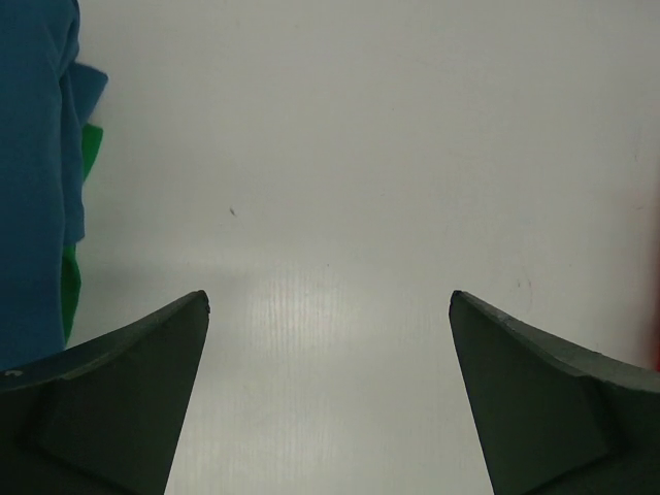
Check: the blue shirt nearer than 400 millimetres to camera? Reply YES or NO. YES.
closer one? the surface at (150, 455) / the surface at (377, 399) The surface at (150, 455).
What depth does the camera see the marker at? Can't see any marker.
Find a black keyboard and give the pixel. Not in this picture.
